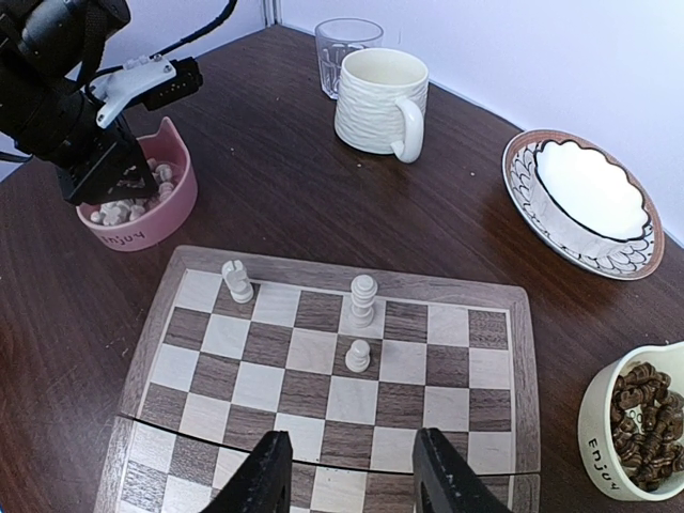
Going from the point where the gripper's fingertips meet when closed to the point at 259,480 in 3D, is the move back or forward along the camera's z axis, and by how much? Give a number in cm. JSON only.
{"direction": "back", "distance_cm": 2.5}

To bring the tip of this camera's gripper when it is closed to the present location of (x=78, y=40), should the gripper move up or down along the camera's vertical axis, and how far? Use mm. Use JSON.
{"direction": "up", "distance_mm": 177}

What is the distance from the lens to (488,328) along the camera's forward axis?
246 mm

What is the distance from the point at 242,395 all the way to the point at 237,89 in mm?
415

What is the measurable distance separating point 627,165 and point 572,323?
0.252 m

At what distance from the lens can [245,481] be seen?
0.065 meters

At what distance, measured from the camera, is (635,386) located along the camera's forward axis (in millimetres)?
220

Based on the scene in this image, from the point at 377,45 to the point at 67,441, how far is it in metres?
0.504

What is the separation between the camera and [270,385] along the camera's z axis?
0.721ft

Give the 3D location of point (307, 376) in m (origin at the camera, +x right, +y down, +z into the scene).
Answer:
(-0.026, 0.079, 0.224)

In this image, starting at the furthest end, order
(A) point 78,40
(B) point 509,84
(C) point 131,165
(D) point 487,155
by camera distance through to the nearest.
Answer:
1. (B) point 509,84
2. (D) point 487,155
3. (C) point 131,165
4. (A) point 78,40

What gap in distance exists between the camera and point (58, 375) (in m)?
0.229

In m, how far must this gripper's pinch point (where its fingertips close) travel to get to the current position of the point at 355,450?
0.124

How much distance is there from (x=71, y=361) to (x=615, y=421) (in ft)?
1.455

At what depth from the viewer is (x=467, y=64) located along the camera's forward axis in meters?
0.446

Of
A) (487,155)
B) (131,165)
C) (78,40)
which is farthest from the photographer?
(487,155)

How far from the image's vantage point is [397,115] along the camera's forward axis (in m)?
0.338

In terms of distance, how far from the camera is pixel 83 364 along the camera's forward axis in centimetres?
23.8

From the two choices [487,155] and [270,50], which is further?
[270,50]

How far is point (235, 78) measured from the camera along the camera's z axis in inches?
18.81

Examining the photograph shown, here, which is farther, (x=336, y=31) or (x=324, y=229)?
(x=336, y=31)

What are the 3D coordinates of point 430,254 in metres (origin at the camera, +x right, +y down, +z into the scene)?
(0.072, 0.001, 0.311)

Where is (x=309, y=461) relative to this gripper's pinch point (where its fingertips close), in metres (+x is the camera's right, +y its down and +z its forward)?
(-0.024, 0.070, 0.101)

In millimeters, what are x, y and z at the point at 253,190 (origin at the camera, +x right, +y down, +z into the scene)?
(-92, -62, 347)

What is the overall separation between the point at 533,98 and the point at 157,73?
1.435 ft

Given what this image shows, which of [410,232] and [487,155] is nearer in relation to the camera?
[410,232]

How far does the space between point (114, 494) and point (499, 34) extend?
0.604 meters
